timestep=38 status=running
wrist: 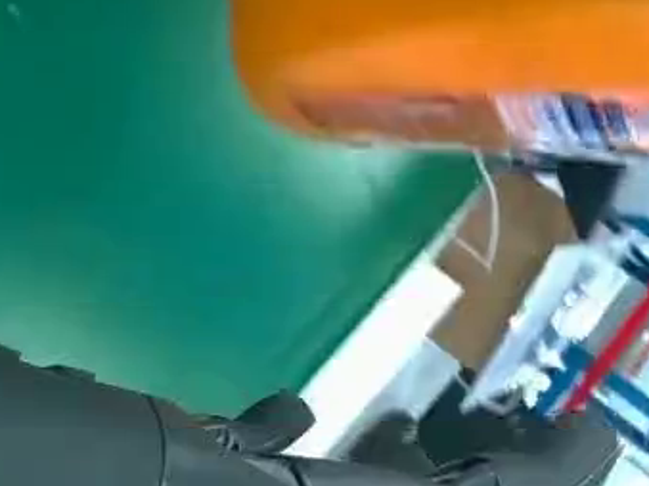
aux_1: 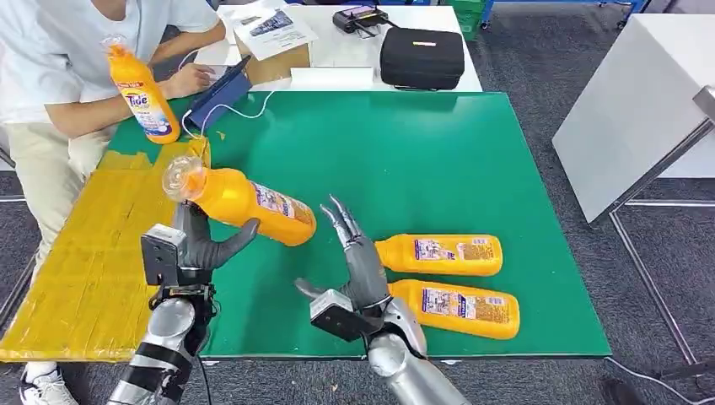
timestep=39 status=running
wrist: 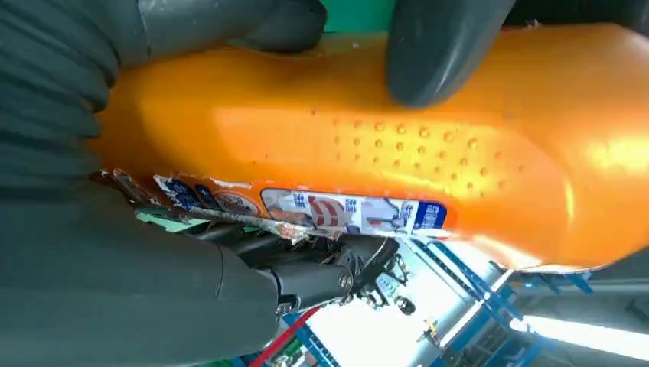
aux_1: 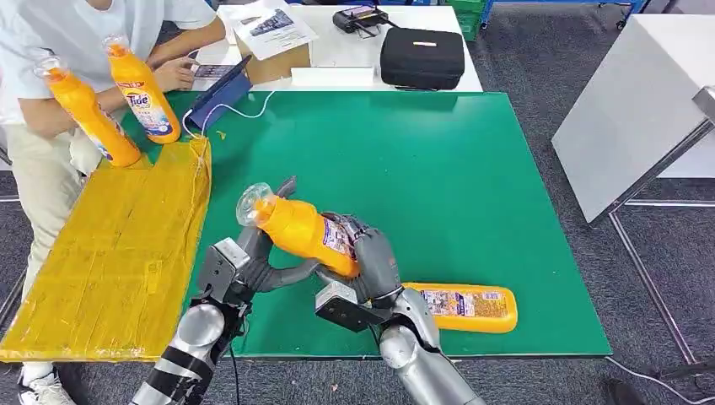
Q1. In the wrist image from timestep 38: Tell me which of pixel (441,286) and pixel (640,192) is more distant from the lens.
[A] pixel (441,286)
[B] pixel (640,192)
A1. B

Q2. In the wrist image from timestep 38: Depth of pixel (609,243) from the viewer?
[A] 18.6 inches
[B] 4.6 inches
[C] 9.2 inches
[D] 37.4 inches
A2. D

